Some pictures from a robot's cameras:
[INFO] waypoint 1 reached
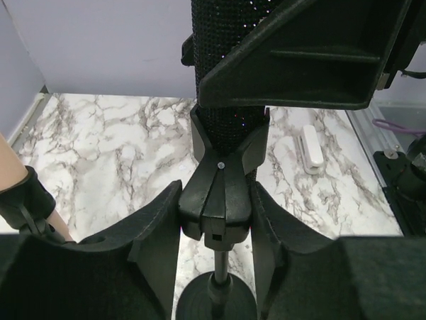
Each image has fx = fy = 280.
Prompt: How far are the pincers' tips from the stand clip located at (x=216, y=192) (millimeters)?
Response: Something like 17 mm.

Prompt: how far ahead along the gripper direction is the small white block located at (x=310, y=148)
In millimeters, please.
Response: The small white block located at (x=310, y=148) is 276 mm ahead.

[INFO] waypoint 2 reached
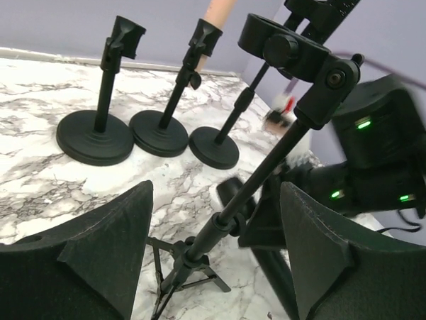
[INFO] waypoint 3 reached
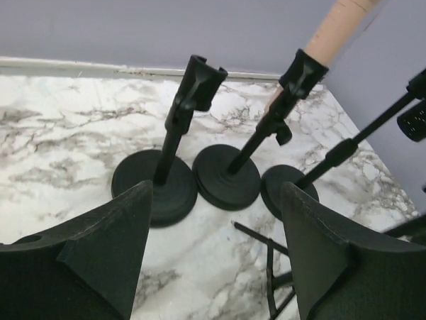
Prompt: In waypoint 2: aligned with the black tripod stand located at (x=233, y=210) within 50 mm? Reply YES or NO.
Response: NO

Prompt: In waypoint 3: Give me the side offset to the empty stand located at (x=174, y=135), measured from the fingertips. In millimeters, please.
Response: Should be 48 mm left.

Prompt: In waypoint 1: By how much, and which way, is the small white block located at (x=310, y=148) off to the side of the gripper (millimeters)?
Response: It's 168 mm right.

